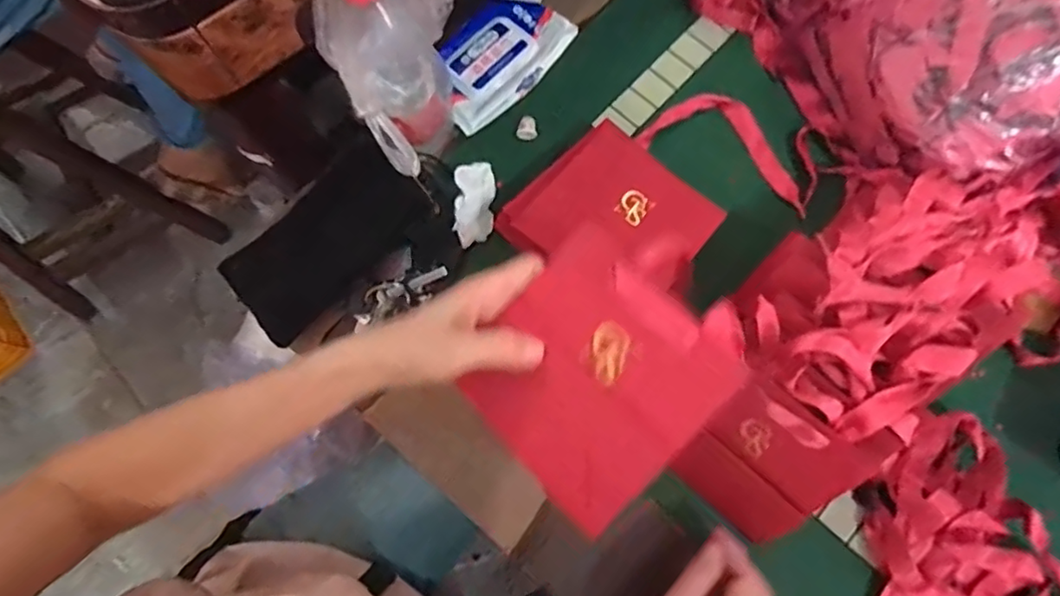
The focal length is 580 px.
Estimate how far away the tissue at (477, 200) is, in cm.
56.1
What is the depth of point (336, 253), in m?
0.558
